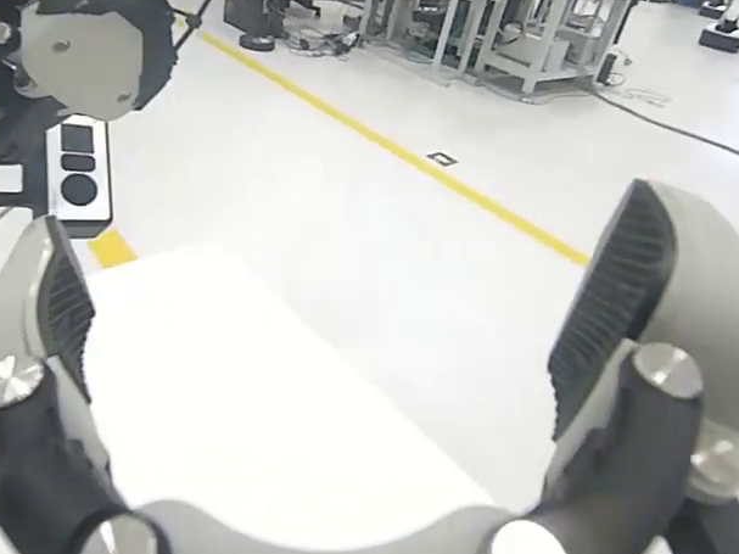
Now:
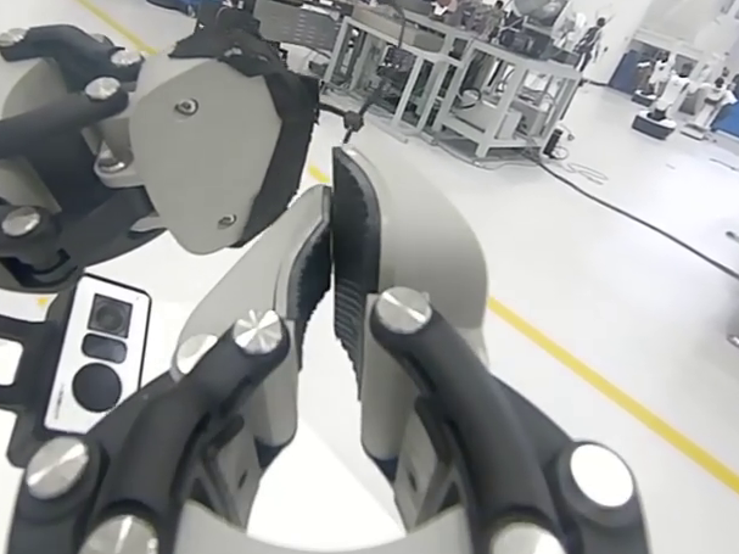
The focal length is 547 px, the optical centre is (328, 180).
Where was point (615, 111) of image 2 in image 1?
[679, 28]
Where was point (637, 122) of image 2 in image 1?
[704, 37]
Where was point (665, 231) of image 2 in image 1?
[737, 150]
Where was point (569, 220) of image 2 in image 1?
[627, 148]
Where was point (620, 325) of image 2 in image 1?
hidden
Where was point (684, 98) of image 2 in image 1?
out of view
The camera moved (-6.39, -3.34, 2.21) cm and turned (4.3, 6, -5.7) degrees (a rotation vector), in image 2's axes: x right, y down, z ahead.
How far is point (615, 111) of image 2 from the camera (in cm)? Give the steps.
Same point in image 1: (679, 28)
Lens distortion: small
Without the rotation = (679, 28) rotated by (-4.3, -6, 5.7) degrees = (609, 109)
Parallax in x = 609 - 615 = -6 px, too small to triangulate
Depth ≈ 623.9 cm
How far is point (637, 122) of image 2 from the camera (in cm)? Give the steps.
Same point in image 1: (704, 37)
Lens distortion: small
Without the rotation = (704, 37) rotated by (-4.3, -6, 5.7) degrees = (630, 120)
Parallax in x = 630 - 637 = -7 px, too small to triangulate
Depth ≈ 615.2 cm
